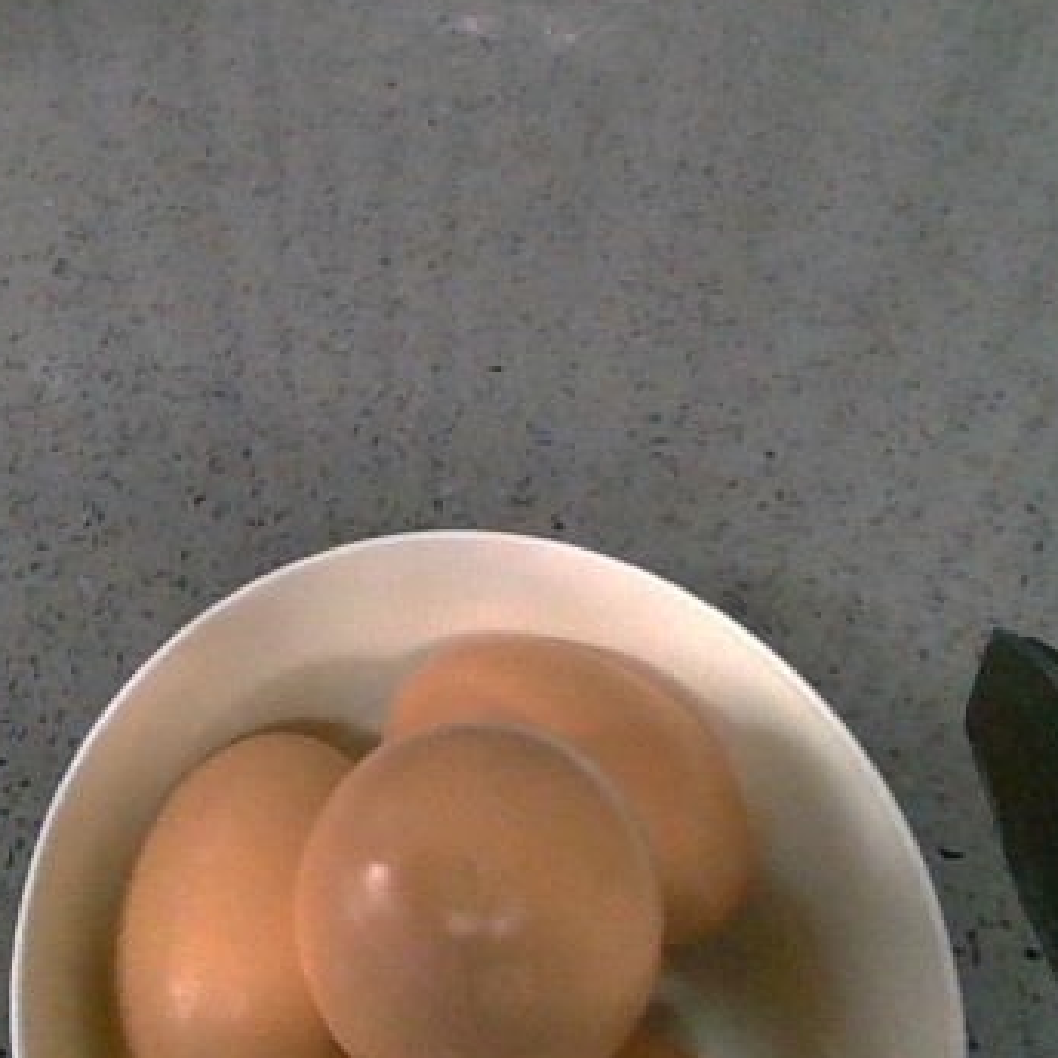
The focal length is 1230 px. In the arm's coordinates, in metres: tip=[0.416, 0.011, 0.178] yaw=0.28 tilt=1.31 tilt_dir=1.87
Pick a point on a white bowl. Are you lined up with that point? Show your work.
White bowl: at (822, 1001)
Where the gripper would land if lowered straight down: (445, 865)
Offset right in the image ~ 0.052 m
Offset up in the image ~ 0.004 m
Image right, in the arm's axes = (cos(yaw), sin(yaw)) = (cos(0.28), sin(0.28)) = (0.961, 0.276)
Image up, in the arm's axes = (-sin(yaw), cos(yaw)) = (-0.276, 0.961)
Move = offset right * image right + offset up * image up = 0.052 * (0.961, 0.276) + 0.004 * (-0.276, 0.961) = (0.049, 0.018) m
Target = tip + move = (0.416, 0.011) + (0.049, 0.018) = (0.465, 0.029) m
Distance to move = sqrt(0.049**2 + 0.018**2) = 0.052 m
Lined up (within 0.02 m)? 0.052 >= 0.02, so no
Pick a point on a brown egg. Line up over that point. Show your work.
Brown egg: at (561, 687)
Where the gripper would land if lowered straight down: (445, 865)
Offset right in the image ~ 0.019 m
Offset up in the image ~ 0.041 m
Image right, in the arm's axes = (cos(yaw), sin(yaw)) = (cos(0.28), sin(0.28)) = (0.961, 0.276)
Image up, in the arm's axes = (-sin(yaw), cos(yaw)) = (-0.276, 0.961)
Move = offset right * image right + offset up * image up = 0.019 * (0.961, 0.276) + 0.041 * (-0.276, 0.961) = (0.007, 0.045) m
Target = tip + move = (0.416, 0.011) + (0.007, 0.045) = (0.423, 0.056) m
Distance to move = sqrt(0.007**2 + 0.045**2) = 0.046 m
Lined up already (within 0.02 m)? 0.046 >= 0.02, so no
